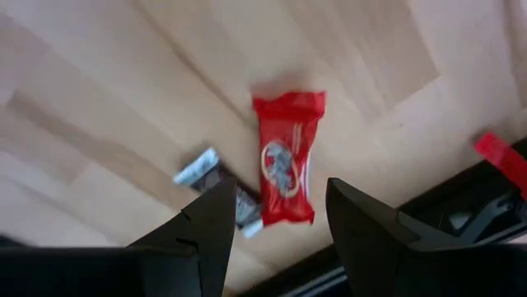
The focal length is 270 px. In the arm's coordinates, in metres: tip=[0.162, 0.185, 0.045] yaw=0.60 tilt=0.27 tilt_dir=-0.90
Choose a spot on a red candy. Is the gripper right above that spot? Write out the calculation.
Red candy: at (290, 115)
Going straight down, the gripper lands at: (281, 137)
Error right in the image ≈ 0.003 m
Error up in the image ≈ 0.012 m
Image right, in the arm's axes = (cos(yaw), sin(yaw)) = (cos(0.60), sin(0.60)) = (0.825, 0.565)
Image up, in the arm's axes = (-sin(yaw), cos(yaw)) = (-0.565, 0.825)
Move = error right * image right + error up * image up = 0.003 * (0.825, 0.565) + 0.012 * (-0.565, 0.825) = (-0.004, 0.012) m
Goal = tip + move = (0.162, 0.185) + (-0.004, 0.012) = (0.158, 0.197) m
Length of the move = sqrt((-0.004)^2 + 0.012^2) = 0.013 m
Lined up (within 0.02 m)? 0.013 < 0.02, so yes
